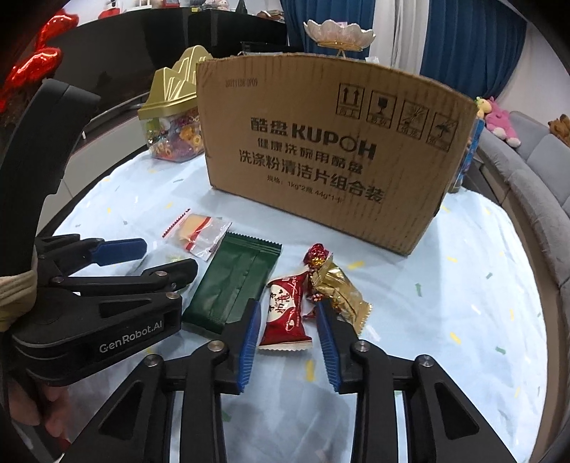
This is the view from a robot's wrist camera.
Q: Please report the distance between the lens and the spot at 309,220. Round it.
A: Approximately 21 cm
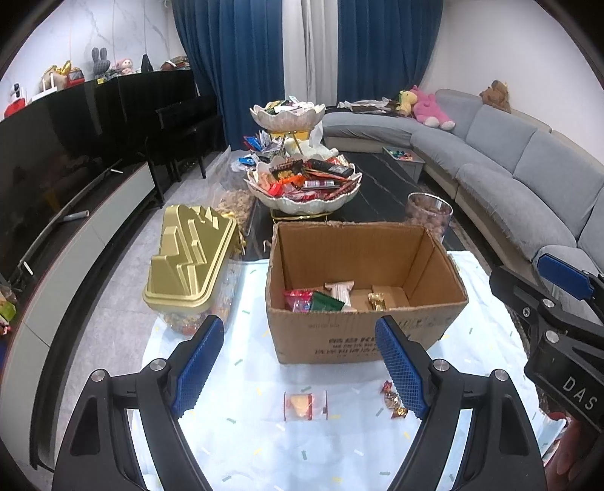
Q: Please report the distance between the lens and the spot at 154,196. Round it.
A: Approximately 144 cm
